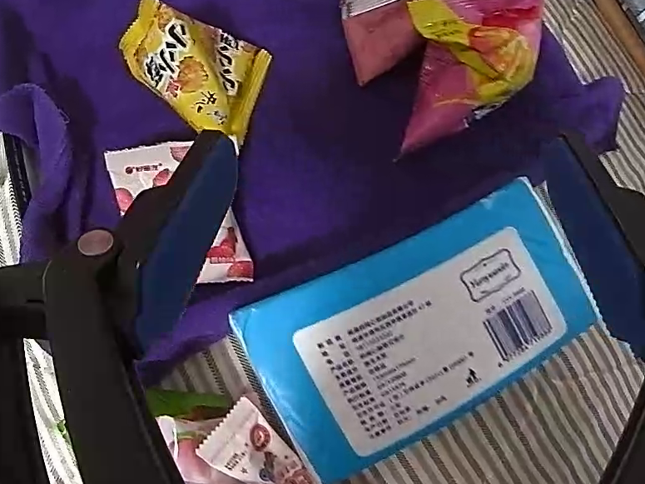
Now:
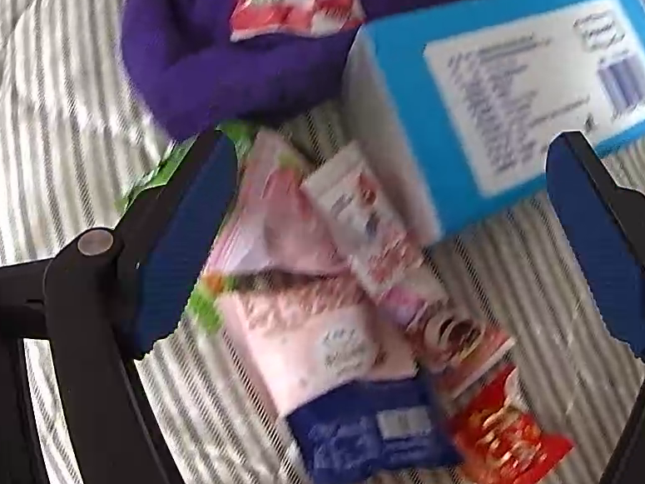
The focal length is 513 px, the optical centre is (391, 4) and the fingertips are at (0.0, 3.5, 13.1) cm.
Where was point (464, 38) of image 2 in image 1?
[336, 320]
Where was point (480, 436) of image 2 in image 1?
out of view
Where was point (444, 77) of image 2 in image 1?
[315, 363]
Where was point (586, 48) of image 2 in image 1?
[472, 300]
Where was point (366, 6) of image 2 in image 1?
[250, 246]
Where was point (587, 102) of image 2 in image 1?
[470, 358]
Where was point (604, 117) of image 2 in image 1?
[489, 366]
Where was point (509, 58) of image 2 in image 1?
[384, 331]
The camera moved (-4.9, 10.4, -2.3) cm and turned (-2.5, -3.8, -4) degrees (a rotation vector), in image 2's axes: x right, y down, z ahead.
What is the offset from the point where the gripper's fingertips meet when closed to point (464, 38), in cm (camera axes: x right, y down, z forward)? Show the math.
Match in image 1: (336, 320)
Lens distortion: too large to triangulate
Depth ≈ 20.8 cm
Right of the camera = (x - centre x) × depth / focal length = (464 - 391) × 20.8 / 513 = 3.0 cm
Down from the camera = (y - centre y) × depth / focal length = (38 - 4) × 20.8 / 513 = 1.4 cm
From the fingertips = (right, down, depth) - fingertips = (3.0, 1.4, 20.8) - (0.0, 3.5, 13.1) = (3.0, -2.1, 7.7) cm
Is that point where the fingertips would close? no
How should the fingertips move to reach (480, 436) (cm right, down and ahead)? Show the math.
Match in image 1: out of view, so can't triangulate
Depth ≈ 15.3 cm
Right of the camera ≈ 3.7 cm
Down from the camera ≈ 17.8 cm
From the fingertips = (right, down, depth) - fingertips = (3.7, 17.8, 15.3) - (0.0, 3.5, 13.1) = (3.7, 14.3, 2.2) cm
Is that point where the fingertips would close? no
